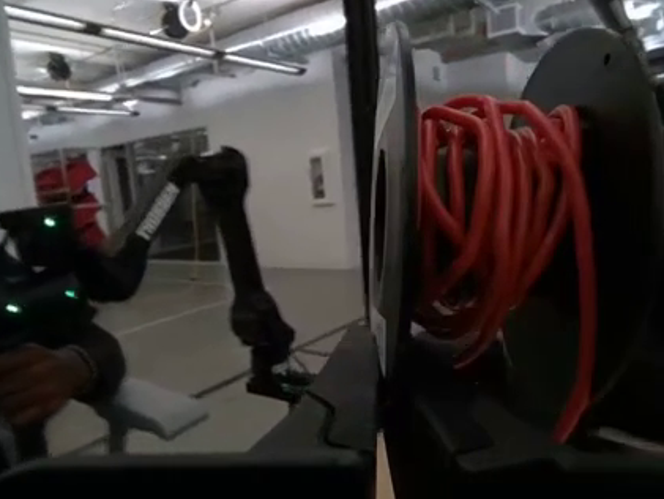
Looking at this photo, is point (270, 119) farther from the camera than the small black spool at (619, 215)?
yep
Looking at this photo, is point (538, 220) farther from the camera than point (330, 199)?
nope
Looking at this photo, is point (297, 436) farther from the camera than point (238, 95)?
nope
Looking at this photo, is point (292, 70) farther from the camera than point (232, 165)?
yep
